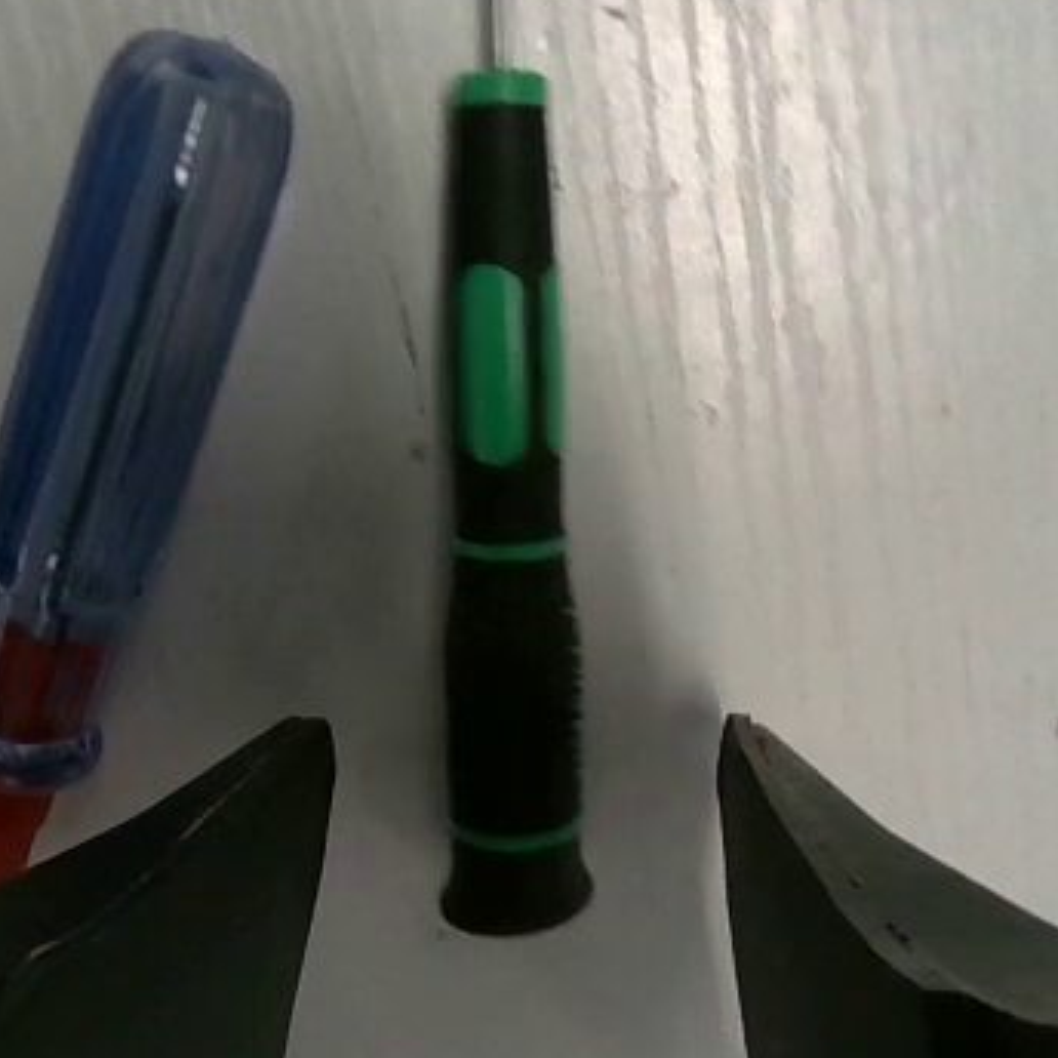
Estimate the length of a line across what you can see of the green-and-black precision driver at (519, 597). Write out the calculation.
Real size ≈ 10.2 cm
Edge pixels: (518, 933), (522, 72)
Apparent size = sqrt((522 - 518)^2 + (933 - 72)^2) = 861 px
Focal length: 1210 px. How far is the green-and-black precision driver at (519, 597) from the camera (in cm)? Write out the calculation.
Depth = focal length * real size / apparent size = 1210 * 10.2 / 861 = 14.3 cm
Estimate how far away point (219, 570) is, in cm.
14.4
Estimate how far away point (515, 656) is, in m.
0.143
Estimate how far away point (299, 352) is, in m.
0.136
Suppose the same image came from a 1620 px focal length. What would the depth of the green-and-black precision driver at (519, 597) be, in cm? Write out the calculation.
Depth = focal length * real size / apparent size = 1620 * 10.2 / 861 = 19.2 cm
